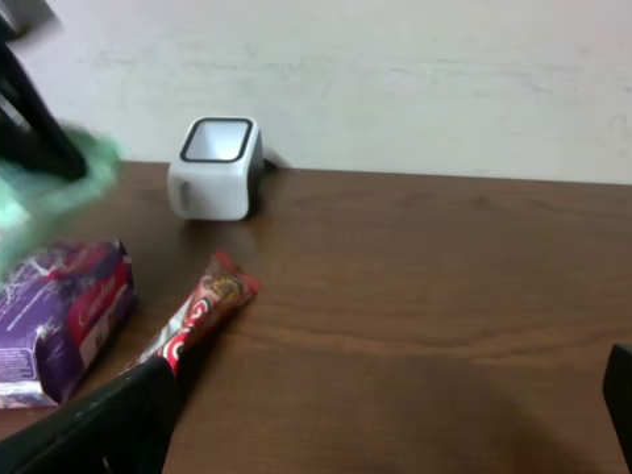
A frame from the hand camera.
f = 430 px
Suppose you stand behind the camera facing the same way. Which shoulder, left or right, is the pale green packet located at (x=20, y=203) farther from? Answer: right
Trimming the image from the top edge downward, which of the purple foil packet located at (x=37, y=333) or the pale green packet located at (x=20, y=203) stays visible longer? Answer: the purple foil packet
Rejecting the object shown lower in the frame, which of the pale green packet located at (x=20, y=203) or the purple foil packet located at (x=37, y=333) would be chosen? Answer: the pale green packet
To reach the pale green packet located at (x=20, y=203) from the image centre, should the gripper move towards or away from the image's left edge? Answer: towards
